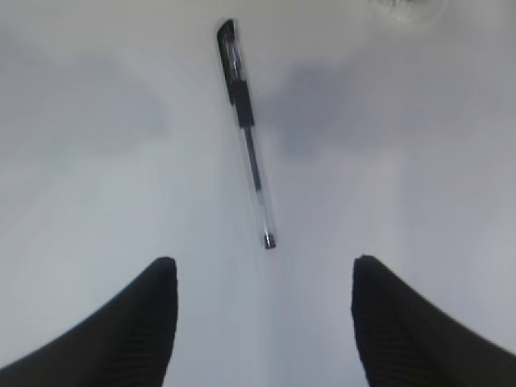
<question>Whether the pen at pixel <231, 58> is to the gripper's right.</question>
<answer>no</answer>
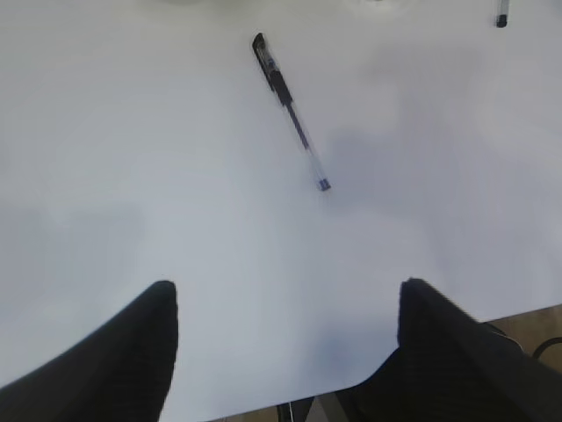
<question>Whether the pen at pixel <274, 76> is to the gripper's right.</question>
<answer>no</answer>
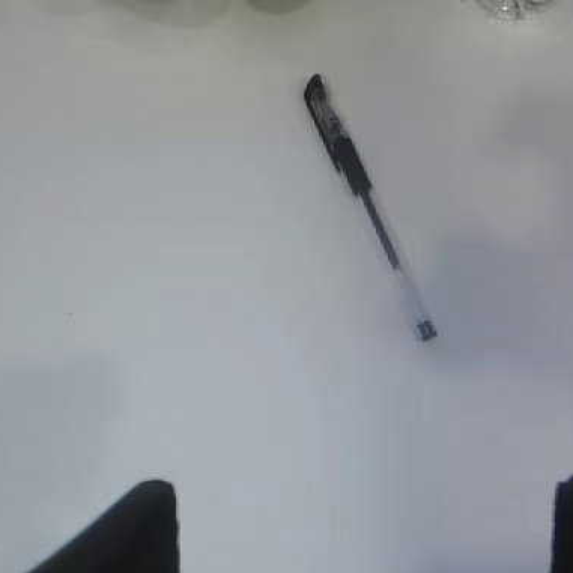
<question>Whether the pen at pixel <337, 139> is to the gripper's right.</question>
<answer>no</answer>
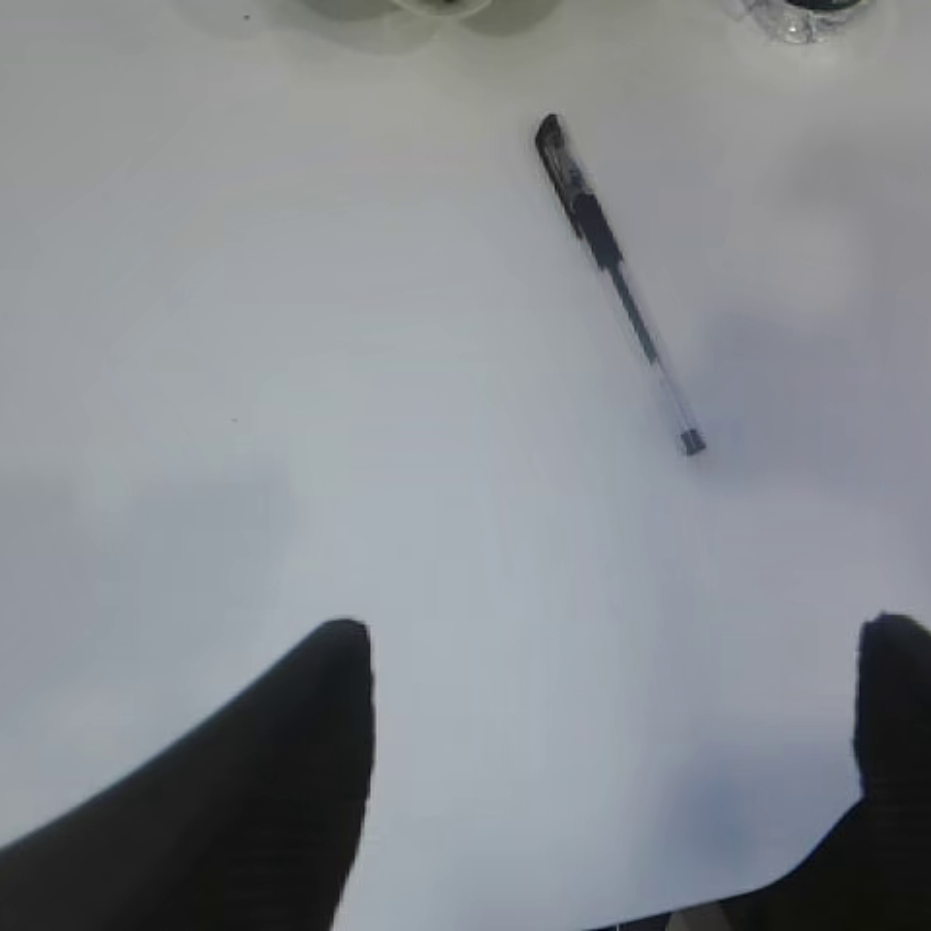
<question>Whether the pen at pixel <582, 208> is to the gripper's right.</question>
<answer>no</answer>
